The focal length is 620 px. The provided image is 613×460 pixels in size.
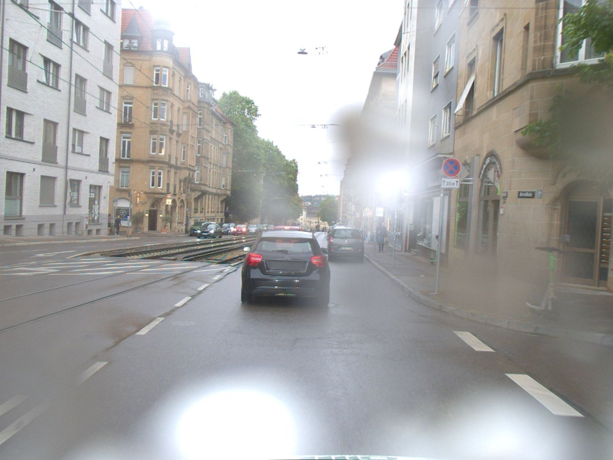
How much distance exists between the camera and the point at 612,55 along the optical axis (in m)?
8.07

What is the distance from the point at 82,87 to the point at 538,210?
37575 millimetres

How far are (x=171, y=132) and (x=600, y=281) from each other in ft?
193

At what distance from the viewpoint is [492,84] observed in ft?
65.0

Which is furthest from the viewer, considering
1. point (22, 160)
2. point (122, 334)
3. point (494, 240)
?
point (22, 160)

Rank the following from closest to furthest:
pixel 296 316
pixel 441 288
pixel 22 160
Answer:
pixel 296 316 → pixel 441 288 → pixel 22 160

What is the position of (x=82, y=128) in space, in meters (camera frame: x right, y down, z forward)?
(-15.90, -6.86, 44.21)

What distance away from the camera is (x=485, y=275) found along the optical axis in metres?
19.3

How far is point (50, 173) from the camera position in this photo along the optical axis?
39.6m

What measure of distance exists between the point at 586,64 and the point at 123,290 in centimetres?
1019

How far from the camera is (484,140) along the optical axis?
20.1 meters

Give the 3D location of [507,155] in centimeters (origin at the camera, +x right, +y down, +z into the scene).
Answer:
(571, -201, 1745)

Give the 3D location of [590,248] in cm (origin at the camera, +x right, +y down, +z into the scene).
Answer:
(721, 46, 1563)

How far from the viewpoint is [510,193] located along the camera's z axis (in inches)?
671

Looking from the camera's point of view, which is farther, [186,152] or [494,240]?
[186,152]

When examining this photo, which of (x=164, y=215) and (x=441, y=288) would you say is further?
(x=164, y=215)

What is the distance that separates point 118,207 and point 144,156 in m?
6.08

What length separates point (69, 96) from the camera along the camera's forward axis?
41770mm

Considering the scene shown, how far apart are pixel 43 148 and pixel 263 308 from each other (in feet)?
104

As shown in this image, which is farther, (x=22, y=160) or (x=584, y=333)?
(x=22, y=160)

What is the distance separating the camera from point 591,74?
346 inches

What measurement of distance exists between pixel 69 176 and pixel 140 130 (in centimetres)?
2470

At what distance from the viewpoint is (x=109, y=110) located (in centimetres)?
4998
